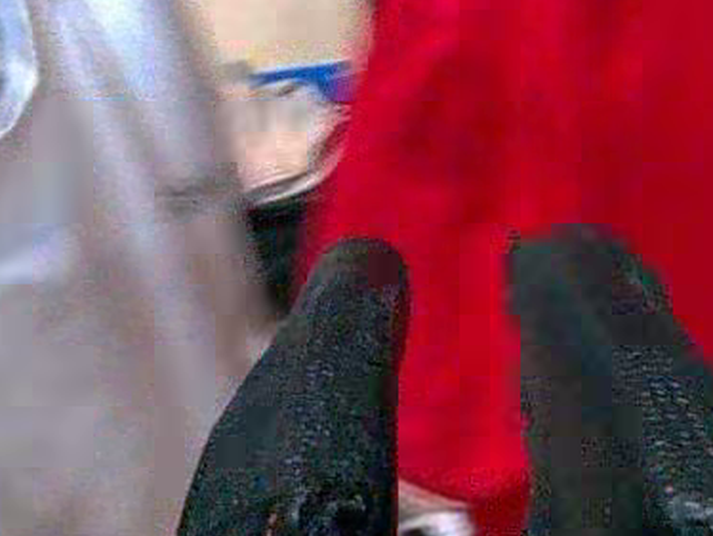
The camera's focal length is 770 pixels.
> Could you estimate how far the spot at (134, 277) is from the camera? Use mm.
284 mm.
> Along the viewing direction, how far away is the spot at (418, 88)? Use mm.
272 mm.
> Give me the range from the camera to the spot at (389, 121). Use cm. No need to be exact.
28 cm.
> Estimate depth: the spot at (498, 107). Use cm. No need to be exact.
28 cm.
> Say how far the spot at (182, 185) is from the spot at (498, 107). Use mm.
122 mm.
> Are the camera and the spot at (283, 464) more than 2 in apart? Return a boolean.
True
